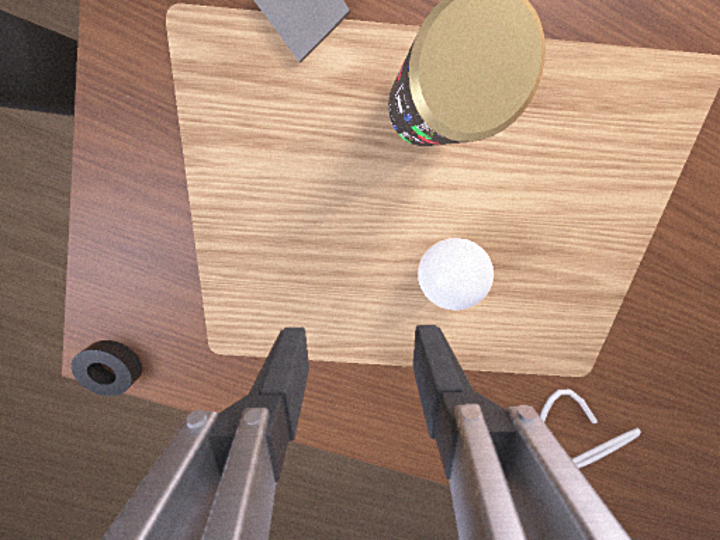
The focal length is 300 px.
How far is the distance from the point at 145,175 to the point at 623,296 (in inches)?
19.85

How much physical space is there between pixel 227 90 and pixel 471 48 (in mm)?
205

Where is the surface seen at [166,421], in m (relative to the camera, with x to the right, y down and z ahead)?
(-0.952, 0.744, 1.456)

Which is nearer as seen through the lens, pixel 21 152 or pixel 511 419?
pixel 511 419

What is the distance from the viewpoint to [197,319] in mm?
335

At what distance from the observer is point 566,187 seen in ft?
0.92

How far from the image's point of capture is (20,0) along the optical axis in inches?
33.64

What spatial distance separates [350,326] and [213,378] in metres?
0.19

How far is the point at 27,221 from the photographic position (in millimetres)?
1091

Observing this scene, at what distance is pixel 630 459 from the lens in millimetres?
418

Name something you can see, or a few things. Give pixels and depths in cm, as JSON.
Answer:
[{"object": "ball", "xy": [456, 273], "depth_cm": 24.4}, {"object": "tile", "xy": [304, 21], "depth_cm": 22.9}, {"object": "can", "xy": [468, 72], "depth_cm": 14.2}]

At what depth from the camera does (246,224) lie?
29.3 centimetres

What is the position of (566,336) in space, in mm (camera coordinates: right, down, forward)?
(238, 77, 341)

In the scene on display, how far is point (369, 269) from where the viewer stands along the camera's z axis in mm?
310

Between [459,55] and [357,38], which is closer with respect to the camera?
[459,55]

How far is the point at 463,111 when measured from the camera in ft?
0.49

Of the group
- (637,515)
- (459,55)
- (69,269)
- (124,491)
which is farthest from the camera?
(124,491)

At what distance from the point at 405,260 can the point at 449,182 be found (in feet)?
0.28
